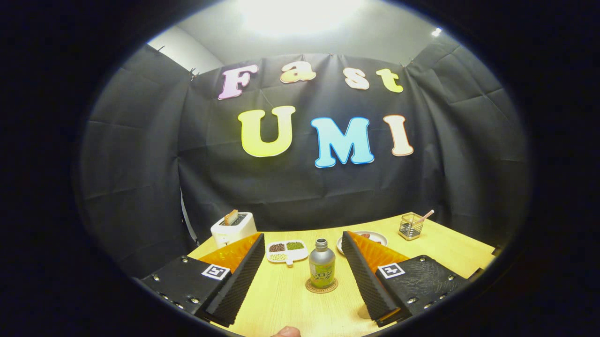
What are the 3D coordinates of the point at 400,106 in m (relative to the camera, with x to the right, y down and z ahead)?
(0.664, -0.550, 0.822)

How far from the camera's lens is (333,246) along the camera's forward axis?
1.744 ft

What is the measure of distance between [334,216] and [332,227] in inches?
2.86

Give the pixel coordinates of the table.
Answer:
[290, 299]

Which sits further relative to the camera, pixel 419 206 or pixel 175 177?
pixel 419 206

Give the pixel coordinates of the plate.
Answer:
(375,238)

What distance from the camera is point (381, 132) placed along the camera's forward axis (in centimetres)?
82.0

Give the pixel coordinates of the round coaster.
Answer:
(324, 290)

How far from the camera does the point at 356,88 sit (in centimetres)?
82.3

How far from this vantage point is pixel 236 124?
2.507ft

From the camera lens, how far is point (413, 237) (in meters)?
0.460

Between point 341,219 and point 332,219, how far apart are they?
52mm

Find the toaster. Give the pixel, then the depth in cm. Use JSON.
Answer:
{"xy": [233, 227], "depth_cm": 42.8}

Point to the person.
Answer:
(287, 332)

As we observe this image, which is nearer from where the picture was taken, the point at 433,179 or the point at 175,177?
the point at 175,177

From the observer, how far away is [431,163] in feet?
2.663

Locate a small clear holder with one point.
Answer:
(411,226)

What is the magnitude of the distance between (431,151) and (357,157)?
613 mm

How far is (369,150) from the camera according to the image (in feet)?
2.687

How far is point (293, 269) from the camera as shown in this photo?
0.402 metres

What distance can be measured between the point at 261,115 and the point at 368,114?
0.632 metres

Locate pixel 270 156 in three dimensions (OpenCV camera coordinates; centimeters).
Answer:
(-18.1, -11.0, 77.8)
